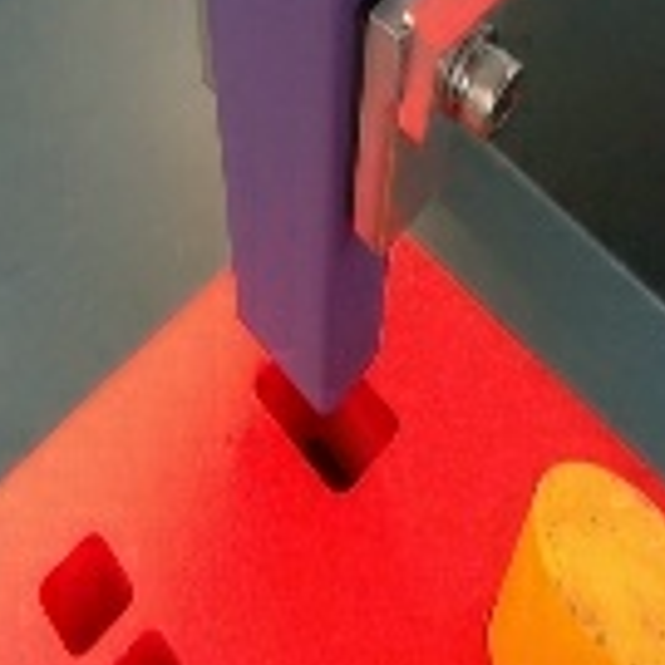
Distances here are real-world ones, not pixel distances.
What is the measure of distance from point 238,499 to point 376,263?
60 millimetres

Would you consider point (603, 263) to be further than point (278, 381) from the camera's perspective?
Yes

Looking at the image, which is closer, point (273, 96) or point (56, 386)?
point (273, 96)

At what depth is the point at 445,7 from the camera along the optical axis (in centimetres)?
11.2

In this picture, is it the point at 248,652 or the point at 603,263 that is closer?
the point at 248,652

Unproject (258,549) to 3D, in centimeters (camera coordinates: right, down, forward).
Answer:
(-1.8, 4.0, 19.1)

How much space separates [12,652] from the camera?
18.0 cm

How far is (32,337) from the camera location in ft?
0.915

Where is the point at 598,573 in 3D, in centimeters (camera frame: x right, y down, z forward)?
(4.5, 3.1, 13.6)

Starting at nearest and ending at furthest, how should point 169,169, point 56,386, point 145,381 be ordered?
point 145,381
point 56,386
point 169,169

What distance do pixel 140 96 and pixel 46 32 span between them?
6.2cm

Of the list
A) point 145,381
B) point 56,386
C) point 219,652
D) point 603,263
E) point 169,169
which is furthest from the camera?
point 169,169

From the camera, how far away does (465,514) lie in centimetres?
19.6

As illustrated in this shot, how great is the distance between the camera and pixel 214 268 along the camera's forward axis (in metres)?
0.292

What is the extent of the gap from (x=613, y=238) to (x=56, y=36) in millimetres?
255

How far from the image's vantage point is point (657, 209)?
0.275m

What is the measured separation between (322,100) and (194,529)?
9.8 centimetres

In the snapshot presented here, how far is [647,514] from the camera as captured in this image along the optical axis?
14.1cm

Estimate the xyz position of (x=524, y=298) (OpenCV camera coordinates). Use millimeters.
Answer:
(70, -10, 286)

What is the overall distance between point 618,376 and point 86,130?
8.87 inches

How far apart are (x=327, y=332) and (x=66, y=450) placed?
80mm

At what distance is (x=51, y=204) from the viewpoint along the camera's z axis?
1.007 feet

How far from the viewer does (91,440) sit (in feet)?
0.670
